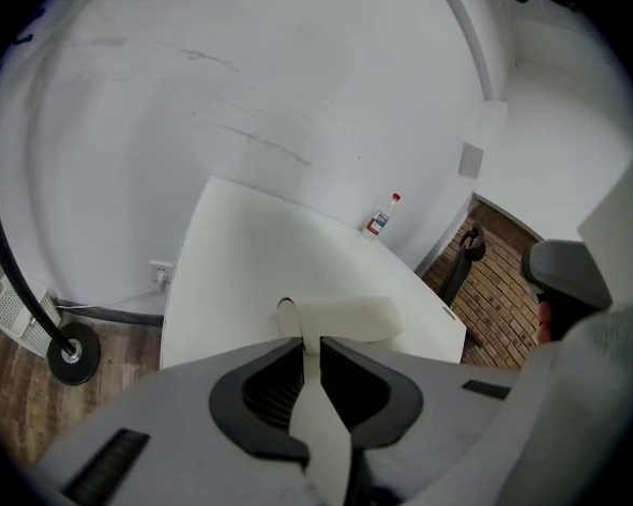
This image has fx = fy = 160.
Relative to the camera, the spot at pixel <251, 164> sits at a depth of 0.406m.
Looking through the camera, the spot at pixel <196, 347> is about 0.091m away.
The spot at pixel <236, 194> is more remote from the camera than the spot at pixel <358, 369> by 0.292m.
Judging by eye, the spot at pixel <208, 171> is 0.362m from the camera.
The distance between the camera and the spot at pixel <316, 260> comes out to 0.300m.
